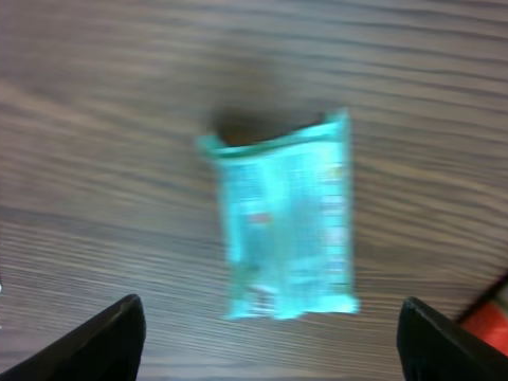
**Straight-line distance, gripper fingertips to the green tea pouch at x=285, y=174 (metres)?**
0.105 meters

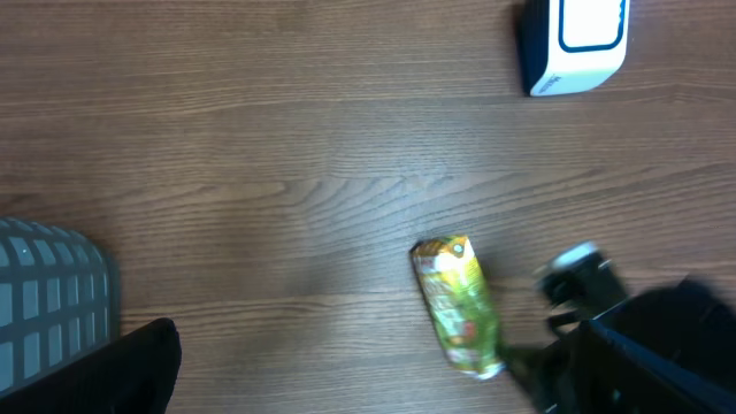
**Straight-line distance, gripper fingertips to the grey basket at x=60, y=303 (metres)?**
0.301 meters

